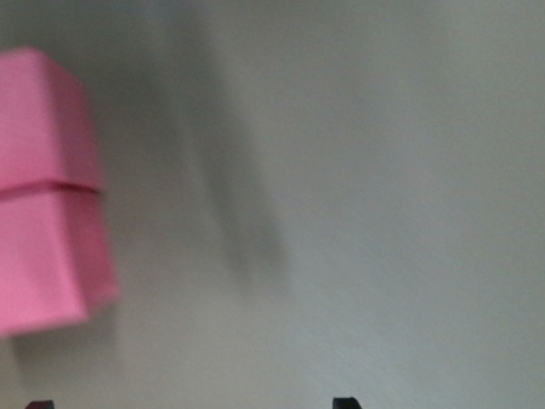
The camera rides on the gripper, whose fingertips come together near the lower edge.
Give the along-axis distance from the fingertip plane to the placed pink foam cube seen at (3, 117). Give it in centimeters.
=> about 5.5 cm
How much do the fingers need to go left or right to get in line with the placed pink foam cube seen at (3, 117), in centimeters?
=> 8.7 cm to the left
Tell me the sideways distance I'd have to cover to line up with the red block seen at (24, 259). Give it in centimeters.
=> 7.8 cm to the left
